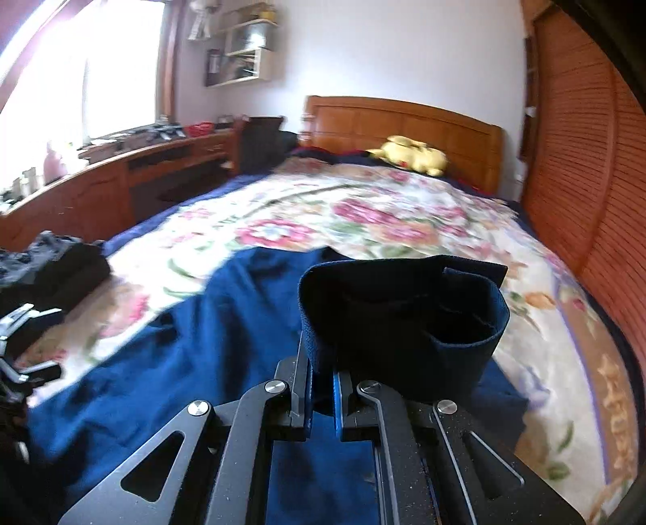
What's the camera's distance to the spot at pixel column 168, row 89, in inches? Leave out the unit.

46.7

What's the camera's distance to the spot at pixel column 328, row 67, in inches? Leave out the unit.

51.9

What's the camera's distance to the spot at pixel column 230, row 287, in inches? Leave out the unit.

16.3

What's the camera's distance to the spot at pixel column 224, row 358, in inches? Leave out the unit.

11.7

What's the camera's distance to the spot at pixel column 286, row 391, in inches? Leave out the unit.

2.9

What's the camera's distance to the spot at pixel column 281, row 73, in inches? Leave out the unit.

56.2

